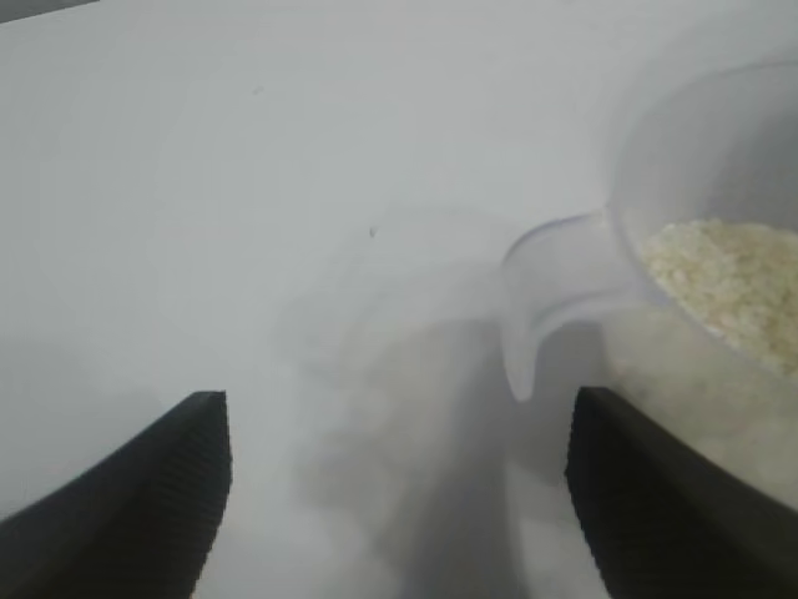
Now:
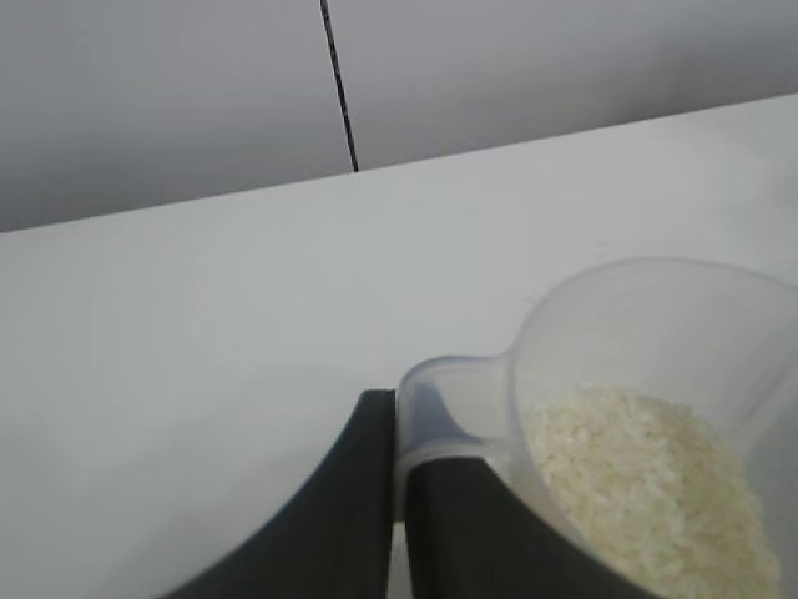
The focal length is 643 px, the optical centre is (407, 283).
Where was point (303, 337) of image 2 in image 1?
[224, 129]
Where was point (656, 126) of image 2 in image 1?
out of view
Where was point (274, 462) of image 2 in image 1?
[197, 246]
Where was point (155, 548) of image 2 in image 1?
[72, 333]
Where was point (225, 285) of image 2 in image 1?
[136, 86]
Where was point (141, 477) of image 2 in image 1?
[54, 272]
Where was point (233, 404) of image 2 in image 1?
[150, 198]
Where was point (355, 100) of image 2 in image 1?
out of view
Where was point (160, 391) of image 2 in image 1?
[69, 192]
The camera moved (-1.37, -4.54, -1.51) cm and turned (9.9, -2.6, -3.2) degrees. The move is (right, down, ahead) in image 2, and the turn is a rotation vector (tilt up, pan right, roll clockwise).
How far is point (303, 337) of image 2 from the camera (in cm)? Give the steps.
In image 1: (224, 129)
Lens distortion: small
Without the rotation = (224, 129) rotated by (-9.9, 2.6, 3.2) degrees = (265, 235)
Parallax in y = 235 − 337 = -102 px
Pixels from centre = 235 − 283 = -48 px
Depth = (focal length × move down − pixels from centre × move ahead) / parallax = (643 × (-4.54) − (-48) × (-1.51)) / (-102) = (-2919.22 − 72.48) / (-102) = -2991.7 / (-102) = 29.3 cm
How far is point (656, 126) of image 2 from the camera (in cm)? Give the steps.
In image 1: out of view, so can't triangulate
Depth by eye ≈ 39.8 cm
